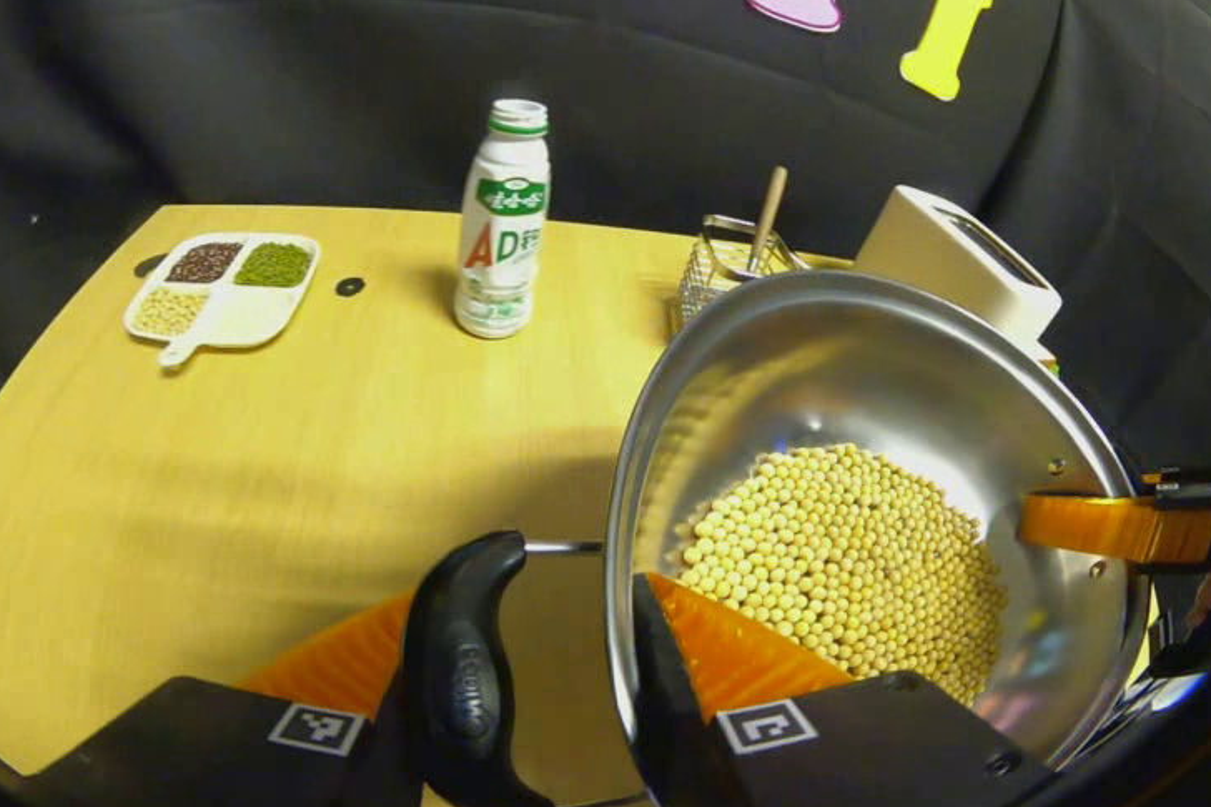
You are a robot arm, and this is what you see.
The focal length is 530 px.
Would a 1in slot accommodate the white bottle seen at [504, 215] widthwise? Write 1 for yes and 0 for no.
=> 0
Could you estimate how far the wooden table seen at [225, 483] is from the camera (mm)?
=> 288mm
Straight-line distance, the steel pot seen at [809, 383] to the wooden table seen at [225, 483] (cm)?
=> 34.2cm
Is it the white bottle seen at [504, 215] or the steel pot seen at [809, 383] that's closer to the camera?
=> the steel pot
